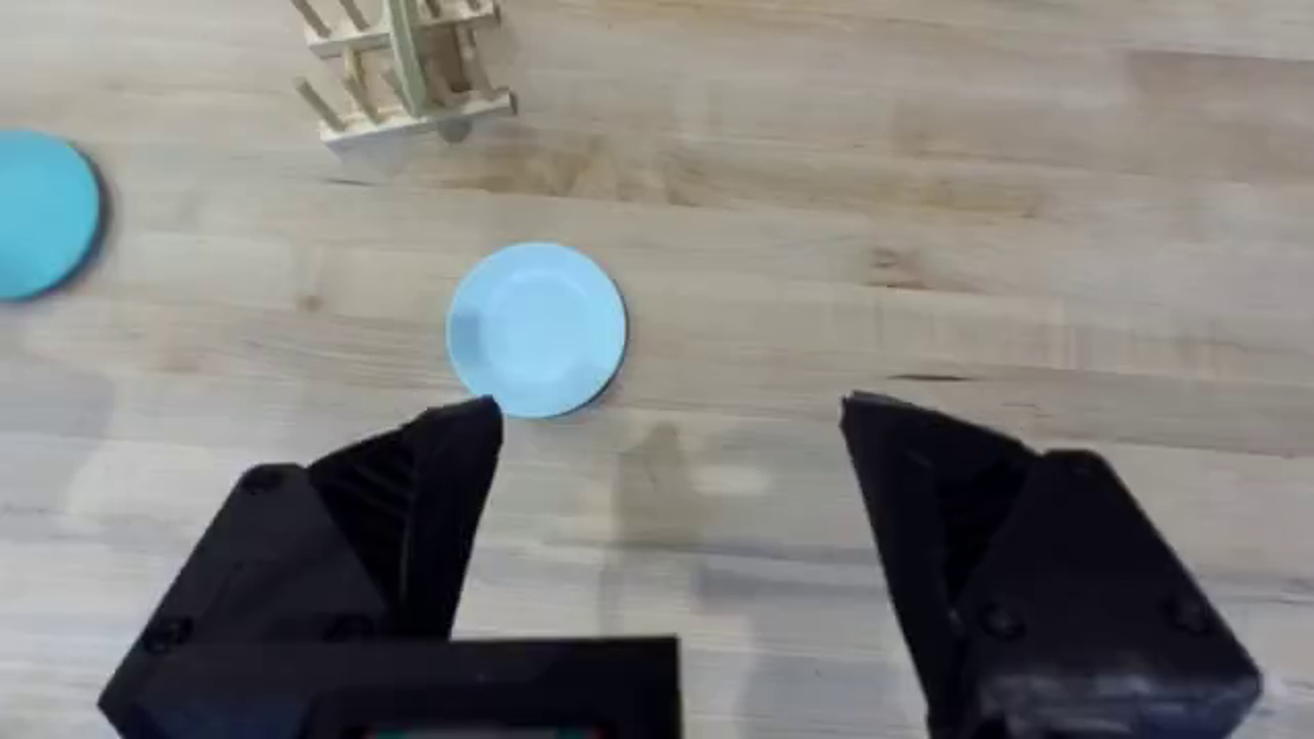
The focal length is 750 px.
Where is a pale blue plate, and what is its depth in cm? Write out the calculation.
Position in the image: (536, 327)
Endpoints: (444, 330), (627, 330)
Size in the image = 627 - 444 = 183 px
Real size ≈ 11.7 cm
Depth = focal length × real size / size in the image = 750 × 11.7 / 183 = 48.0 cm
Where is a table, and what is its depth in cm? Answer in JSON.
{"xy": [986, 226], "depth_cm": 49.9}
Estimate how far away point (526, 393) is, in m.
0.477
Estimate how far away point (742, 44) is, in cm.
51.7
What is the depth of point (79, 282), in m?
0.491
